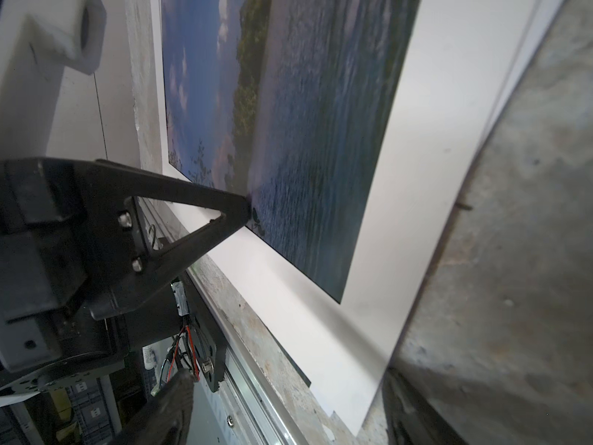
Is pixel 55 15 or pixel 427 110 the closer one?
pixel 427 110

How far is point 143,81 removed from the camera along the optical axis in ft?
1.060

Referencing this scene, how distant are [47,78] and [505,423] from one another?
216mm

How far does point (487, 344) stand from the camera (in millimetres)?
68

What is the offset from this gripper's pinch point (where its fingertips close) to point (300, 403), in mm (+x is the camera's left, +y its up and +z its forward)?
(-6, -43, 51)

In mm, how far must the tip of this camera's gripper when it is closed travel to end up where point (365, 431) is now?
46

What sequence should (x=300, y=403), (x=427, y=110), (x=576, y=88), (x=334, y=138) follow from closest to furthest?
(x=576, y=88) → (x=427, y=110) → (x=334, y=138) → (x=300, y=403)

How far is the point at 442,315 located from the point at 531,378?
0.072ft

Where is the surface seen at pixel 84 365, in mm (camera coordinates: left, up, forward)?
(195, -122, 212)

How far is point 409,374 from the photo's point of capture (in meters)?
0.086

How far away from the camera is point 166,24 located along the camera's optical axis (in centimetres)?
22.6

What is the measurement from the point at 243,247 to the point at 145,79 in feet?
0.927

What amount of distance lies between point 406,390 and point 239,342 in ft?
0.501

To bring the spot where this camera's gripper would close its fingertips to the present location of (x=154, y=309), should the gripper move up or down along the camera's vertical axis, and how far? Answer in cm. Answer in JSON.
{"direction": "down", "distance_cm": 3.2}

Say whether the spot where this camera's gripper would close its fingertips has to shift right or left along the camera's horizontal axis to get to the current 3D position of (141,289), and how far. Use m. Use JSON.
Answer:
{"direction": "left", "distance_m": 0.074}

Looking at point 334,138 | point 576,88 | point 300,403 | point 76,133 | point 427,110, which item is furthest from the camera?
point 76,133

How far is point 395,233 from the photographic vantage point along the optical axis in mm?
84

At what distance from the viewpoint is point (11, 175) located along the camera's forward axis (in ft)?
0.275

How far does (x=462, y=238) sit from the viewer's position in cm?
7.0

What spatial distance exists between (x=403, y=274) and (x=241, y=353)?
0.156 meters

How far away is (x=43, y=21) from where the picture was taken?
0.105 m

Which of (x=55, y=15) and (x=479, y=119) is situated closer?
(x=479, y=119)

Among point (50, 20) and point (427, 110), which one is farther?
point (50, 20)

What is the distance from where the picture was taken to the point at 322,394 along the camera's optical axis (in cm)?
12.2

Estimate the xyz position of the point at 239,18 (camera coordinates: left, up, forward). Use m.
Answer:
(0.030, 0.100, 0.138)

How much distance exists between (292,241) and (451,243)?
71 mm

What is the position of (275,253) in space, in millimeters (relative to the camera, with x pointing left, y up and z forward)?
(12, -17, 139)
